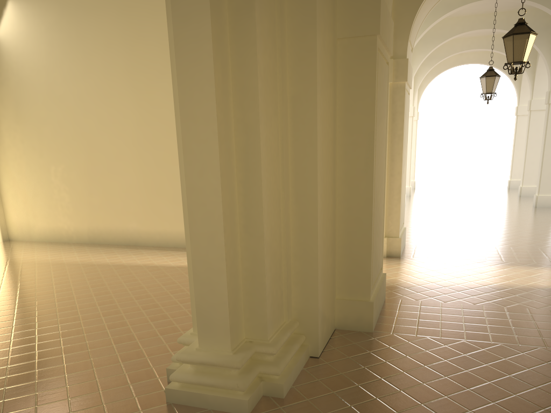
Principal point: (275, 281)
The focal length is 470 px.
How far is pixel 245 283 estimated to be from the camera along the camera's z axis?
4.71 metres

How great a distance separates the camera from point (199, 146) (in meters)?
4.10

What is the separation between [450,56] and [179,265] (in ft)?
55.1

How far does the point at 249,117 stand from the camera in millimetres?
4240

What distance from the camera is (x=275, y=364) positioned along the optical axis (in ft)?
15.5

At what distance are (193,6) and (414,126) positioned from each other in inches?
918

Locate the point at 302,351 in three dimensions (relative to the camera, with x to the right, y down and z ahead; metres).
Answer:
(0.30, 0.80, 5.32)

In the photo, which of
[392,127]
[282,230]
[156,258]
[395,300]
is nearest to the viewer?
[282,230]

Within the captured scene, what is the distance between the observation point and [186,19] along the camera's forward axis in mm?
3836

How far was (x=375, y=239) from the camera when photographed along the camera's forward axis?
20.6 feet

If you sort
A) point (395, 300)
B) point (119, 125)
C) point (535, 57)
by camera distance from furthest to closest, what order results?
point (535, 57) → point (119, 125) → point (395, 300)

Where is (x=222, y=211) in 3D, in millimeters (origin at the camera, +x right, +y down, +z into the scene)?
(-472, -624, 4194)

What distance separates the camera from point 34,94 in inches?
483

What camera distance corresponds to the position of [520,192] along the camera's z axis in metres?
20.7

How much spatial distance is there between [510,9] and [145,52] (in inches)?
490

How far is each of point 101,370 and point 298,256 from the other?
2.59 m

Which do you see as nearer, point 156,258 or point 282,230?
point 282,230

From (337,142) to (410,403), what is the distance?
318cm

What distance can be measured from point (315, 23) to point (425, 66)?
60.7 ft

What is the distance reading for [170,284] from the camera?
8.75 m

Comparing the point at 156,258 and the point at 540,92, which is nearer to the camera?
the point at 156,258

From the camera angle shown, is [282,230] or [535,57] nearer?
[282,230]

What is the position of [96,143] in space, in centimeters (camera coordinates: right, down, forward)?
(-458, -354, 1206)
